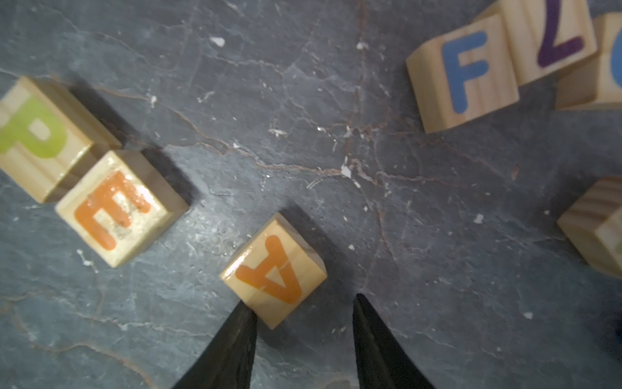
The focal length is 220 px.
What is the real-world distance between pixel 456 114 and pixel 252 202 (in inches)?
3.36

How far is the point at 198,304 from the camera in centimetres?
9.8

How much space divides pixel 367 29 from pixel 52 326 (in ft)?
0.600

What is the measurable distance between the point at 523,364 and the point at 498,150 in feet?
0.329

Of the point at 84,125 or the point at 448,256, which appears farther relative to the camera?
the point at 448,256

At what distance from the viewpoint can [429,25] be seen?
9.0 cm

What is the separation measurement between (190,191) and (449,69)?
0.110 m

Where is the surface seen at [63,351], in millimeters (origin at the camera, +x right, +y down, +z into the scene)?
(-110, 69, 99)

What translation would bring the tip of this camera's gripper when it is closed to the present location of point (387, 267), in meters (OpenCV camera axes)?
(0.037, -0.017, 0.005)

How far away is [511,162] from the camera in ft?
0.318

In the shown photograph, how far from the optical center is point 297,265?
0.272 feet

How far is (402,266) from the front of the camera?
10.0 centimetres

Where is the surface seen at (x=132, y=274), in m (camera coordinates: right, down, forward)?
(-0.077, 0.035, 0.096)

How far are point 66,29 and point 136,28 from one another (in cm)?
2.7

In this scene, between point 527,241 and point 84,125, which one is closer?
point 84,125

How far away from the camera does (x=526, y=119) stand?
95mm

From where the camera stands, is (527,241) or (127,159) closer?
(127,159)

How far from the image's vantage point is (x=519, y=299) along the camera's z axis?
4.10 inches

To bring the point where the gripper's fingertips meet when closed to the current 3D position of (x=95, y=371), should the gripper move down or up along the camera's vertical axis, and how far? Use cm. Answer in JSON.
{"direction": "down", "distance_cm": 2.8}

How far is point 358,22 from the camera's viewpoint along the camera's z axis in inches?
3.49

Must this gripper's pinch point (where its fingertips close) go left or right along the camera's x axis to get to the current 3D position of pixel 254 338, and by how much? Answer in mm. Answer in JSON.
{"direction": "left", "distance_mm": 23}

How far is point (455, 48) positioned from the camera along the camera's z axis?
7.7cm

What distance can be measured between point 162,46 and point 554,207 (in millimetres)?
183

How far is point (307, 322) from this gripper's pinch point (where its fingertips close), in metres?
0.010

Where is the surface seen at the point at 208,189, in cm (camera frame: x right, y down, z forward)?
(-4.2, 0.0, 9.3)
